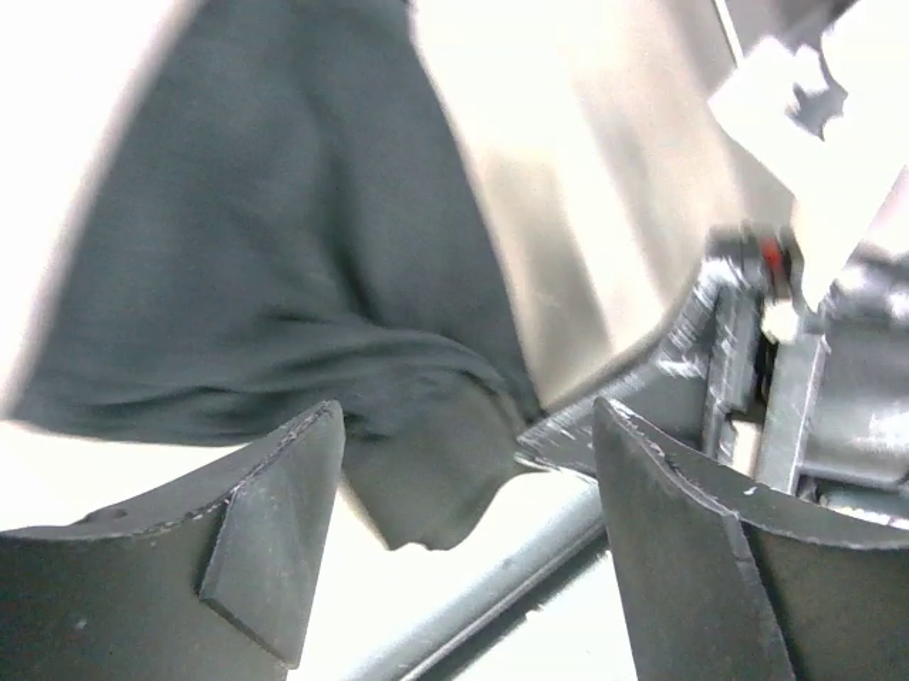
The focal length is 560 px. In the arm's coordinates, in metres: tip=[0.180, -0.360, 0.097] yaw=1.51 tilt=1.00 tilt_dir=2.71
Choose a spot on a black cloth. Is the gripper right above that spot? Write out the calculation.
Black cloth: at (286, 254)
Spot straight below the gripper: (374, 397)
Error right in the image ≈ -0.033 m
Error up in the image ≈ 0.053 m
Image right, in the arm's axes = (cos(yaw), sin(yaw)) = (cos(1.51), sin(1.51)) = (0.061, 0.998)
Image up, in the arm's axes = (-sin(yaw), cos(yaw)) = (-0.998, 0.061)
Move = error right * image right + error up * image up = -0.033 * (0.061, 0.998) + 0.053 * (-0.998, 0.061) = (-0.055, -0.030) m
Target = tip + move = (0.180, -0.360) + (-0.055, -0.030) = (0.125, -0.390) m
Distance to move = sqrt((-0.055)^2 + (-0.030)^2) = 0.063 m
Lined up (within 0.02 m)? 0.063 >= 0.02, so no
